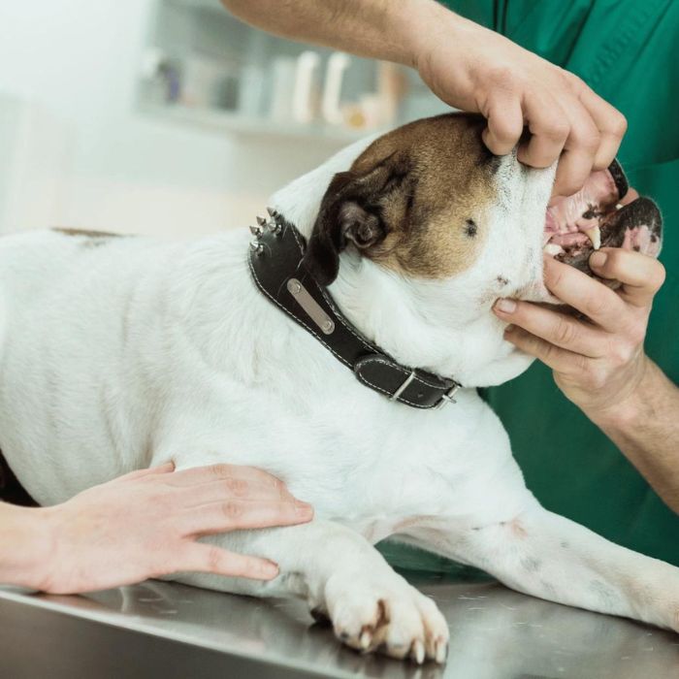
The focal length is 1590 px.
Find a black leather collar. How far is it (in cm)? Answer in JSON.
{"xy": [331, 321], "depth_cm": 110.4}
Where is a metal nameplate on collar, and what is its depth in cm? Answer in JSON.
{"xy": [310, 306], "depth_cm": 110.6}
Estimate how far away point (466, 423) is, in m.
1.181
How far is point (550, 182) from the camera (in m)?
1.117
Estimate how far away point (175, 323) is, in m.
1.175
